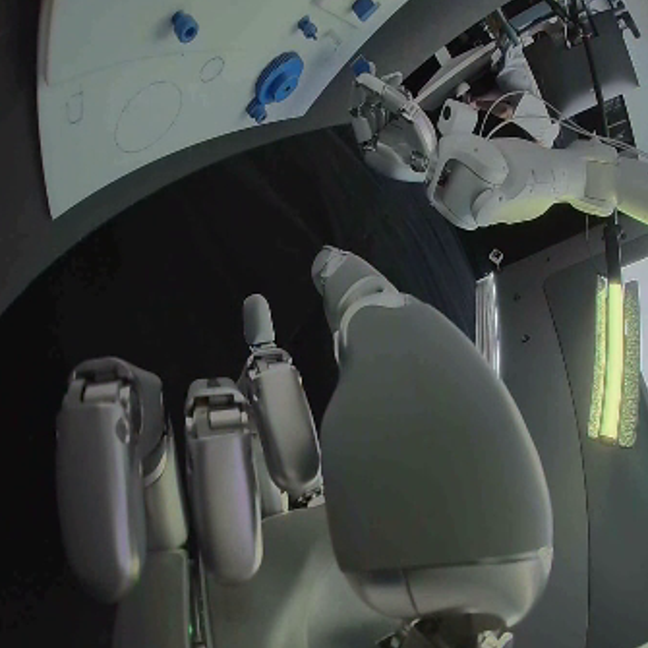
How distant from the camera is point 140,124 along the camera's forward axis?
0.168 metres

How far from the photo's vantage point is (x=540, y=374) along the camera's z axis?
4.928 ft

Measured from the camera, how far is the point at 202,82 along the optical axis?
0.187 metres

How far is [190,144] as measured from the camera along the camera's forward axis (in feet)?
0.825

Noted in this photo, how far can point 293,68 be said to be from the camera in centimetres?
24.7

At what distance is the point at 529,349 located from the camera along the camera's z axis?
1.704m

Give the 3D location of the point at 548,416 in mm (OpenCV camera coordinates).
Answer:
(1474, 455, 1289)

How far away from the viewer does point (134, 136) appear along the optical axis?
17.2 cm

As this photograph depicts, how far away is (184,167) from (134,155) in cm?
11.9

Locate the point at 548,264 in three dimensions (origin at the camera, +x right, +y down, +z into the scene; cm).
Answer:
(220.1, -52.9, 200.5)

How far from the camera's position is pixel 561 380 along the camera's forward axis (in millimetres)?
1349

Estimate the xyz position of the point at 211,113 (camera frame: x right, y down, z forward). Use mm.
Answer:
(-120, -184, 237)

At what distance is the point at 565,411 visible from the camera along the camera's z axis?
47.76 inches
